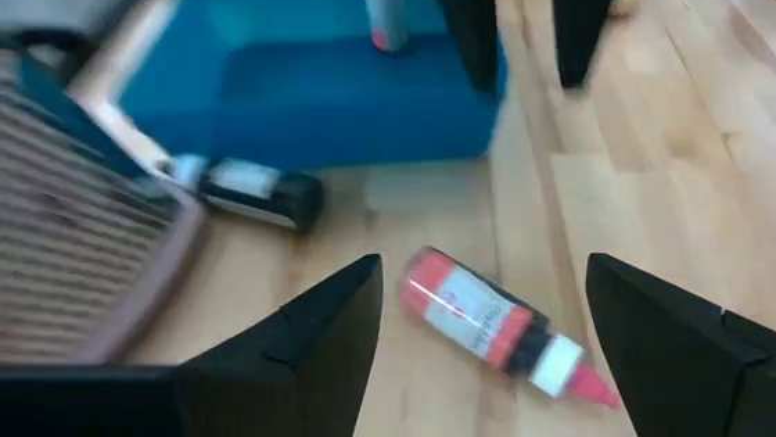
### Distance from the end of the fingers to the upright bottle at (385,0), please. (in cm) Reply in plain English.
My estimate: 32.4 cm.

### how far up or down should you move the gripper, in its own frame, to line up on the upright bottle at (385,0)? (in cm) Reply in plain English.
Move the gripper 7.7 cm up.

